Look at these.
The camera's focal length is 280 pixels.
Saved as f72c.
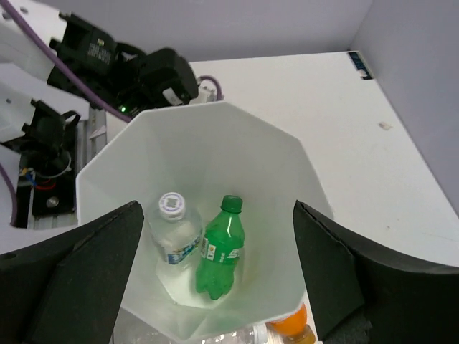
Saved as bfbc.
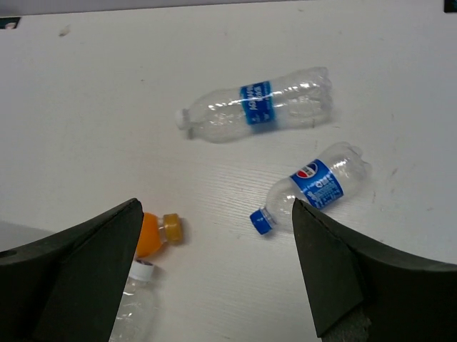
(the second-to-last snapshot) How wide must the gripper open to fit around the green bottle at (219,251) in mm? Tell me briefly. My estimate is 53 mm.
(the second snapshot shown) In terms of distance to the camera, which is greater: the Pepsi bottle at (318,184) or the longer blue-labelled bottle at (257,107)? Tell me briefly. Farther: the longer blue-labelled bottle
